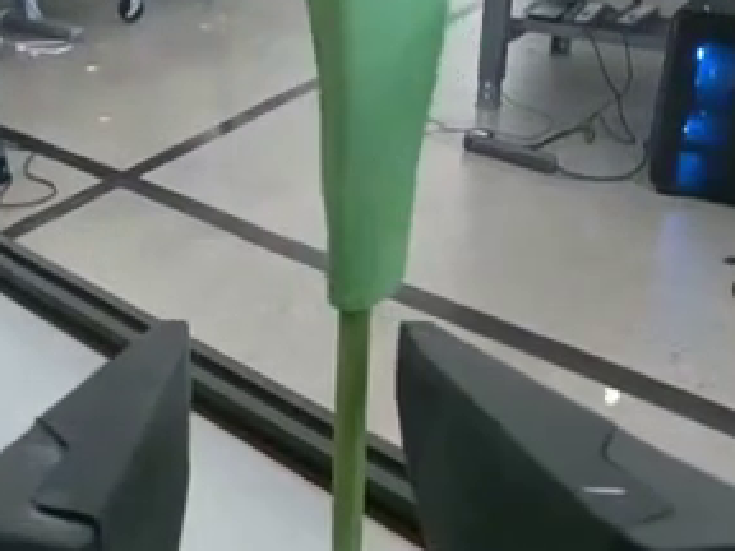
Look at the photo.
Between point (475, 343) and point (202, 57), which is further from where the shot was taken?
Point (202, 57).
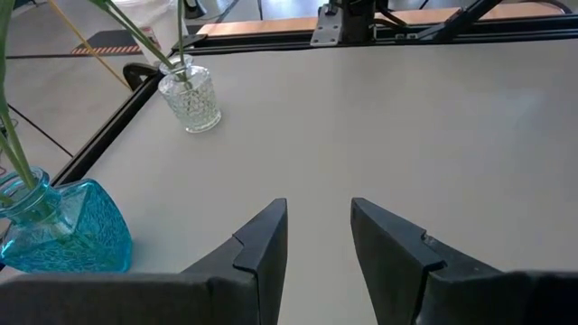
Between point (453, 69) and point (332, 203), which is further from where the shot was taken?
Point (453, 69).
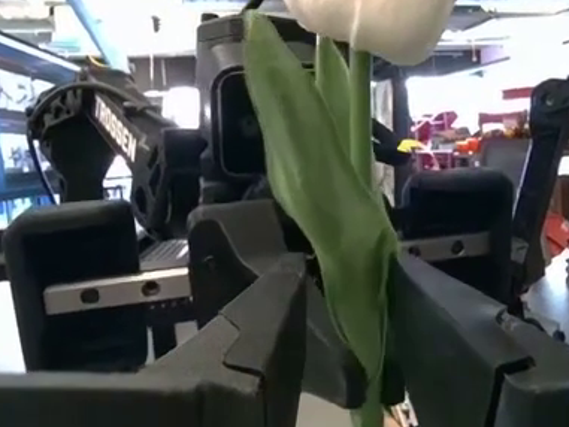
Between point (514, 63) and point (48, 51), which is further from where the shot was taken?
Point (514, 63).
